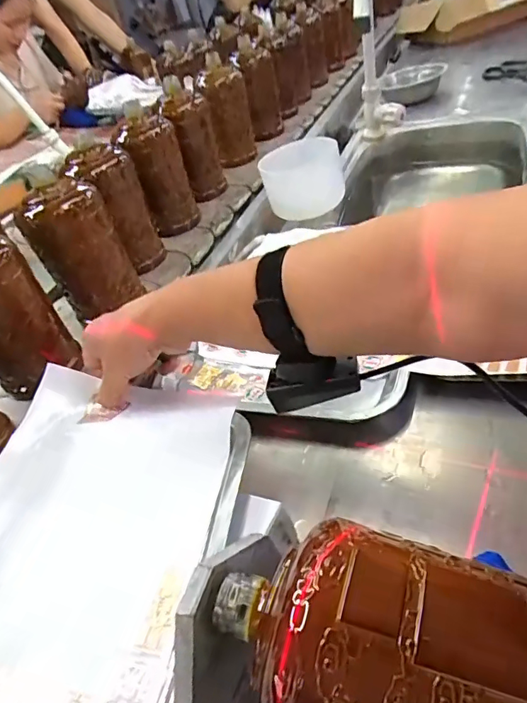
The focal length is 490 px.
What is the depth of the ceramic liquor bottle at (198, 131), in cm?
82.8
